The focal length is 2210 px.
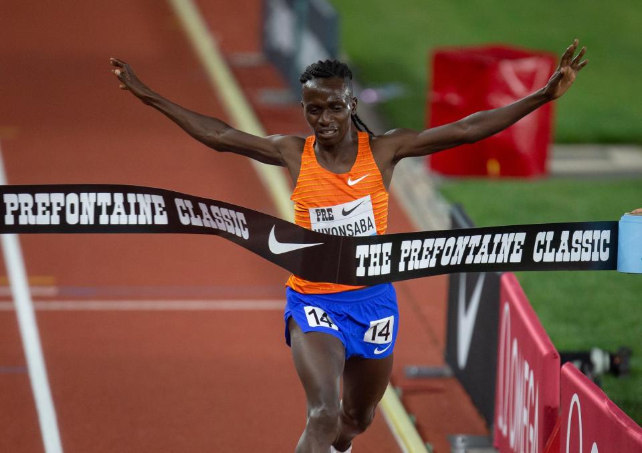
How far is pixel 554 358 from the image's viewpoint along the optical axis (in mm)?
11664

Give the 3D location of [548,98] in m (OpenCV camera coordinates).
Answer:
(1.21, -0.68, 11.68)

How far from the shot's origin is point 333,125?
11.3 meters

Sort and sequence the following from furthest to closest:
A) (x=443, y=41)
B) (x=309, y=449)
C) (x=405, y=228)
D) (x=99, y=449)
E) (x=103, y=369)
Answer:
(x=443, y=41), (x=405, y=228), (x=103, y=369), (x=99, y=449), (x=309, y=449)

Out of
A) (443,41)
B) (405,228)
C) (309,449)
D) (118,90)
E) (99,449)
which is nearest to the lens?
(309,449)

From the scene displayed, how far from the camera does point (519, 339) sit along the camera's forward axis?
1308cm

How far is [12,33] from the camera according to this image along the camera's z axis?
37.3 metres

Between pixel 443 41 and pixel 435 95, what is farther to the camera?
pixel 443 41

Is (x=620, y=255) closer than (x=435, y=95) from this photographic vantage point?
Yes

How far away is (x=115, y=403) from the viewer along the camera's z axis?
1606 centimetres

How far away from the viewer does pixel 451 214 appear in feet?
55.2

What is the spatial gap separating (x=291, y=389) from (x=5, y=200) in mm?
5068

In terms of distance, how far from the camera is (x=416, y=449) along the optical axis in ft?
48.5

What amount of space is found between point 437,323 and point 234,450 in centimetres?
558

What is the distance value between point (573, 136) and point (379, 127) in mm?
3002

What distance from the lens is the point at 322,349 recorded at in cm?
1120

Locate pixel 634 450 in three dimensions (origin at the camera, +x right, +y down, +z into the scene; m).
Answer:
(1.30, 0.93, 9.13)

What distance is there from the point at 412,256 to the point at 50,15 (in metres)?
28.2

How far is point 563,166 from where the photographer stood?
3003cm

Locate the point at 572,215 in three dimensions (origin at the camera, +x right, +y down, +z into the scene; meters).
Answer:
(2.95, -0.13, 25.92)

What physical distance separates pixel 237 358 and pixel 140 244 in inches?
211

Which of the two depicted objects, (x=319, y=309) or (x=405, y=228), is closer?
(x=319, y=309)

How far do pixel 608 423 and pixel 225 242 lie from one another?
13792 millimetres
